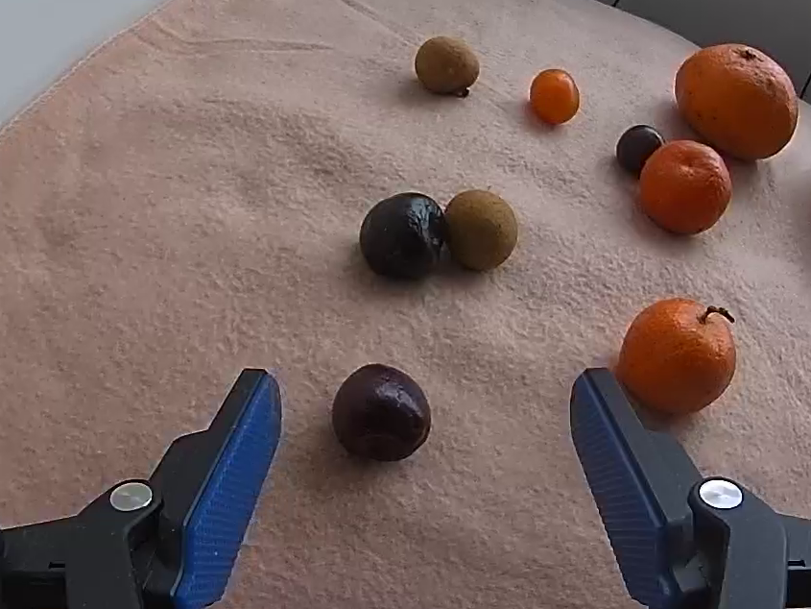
[request] In which direction, rightward or leftward from the camera, would a sideways sweep of the dark plum at <380, 411> bring it into contact with the tangerine at <679, 353>?
[reply] rightward
[request] Trimming one side off the image so that the peach towel at <73, 317> stays in, which side goes, the left or right?
[reply] right
[request] After turning this image 90 degrees to the right, is the tangerine at <679, 353> in the top or bottom half?
[reply] bottom
